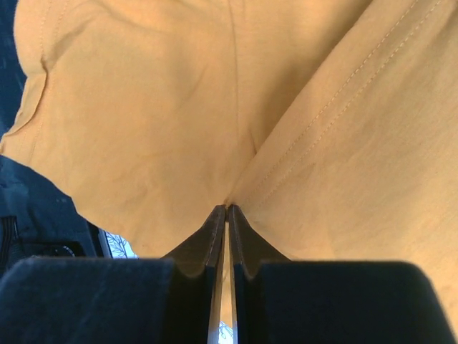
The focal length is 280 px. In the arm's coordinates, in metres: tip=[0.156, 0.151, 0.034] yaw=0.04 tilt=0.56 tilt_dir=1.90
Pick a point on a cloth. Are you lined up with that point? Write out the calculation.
Cloth: pixel (305, 112)
Where the gripper would land: (232, 197)
Gap right in the image ≈ 0.037 m
Gap up in the image ≈ 0.050 m
Image right, in the arm's axes = (cos(yaw), sin(yaw)) = (cos(0.04), sin(0.04)) = (0.999, 0.040)
Image up, in the arm's axes = (-sin(yaw), cos(yaw)) = (-0.040, 0.999)
Move = gap right * image right + gap up * image up = 0.037 * (0.999, 0.040) + 0.050 * (-0.040, 0.999) = (0.035, 0.051) m
Goal = tip + move = (0.156, 0.151) + (0.035, 0.051) = (0.191, 0.202) m
Length of the move = sqrt(0.035^2 + 0.051^2) = 0.062 m
Lined up (within 0.02 m)? 0.062 >= 0.02, so no
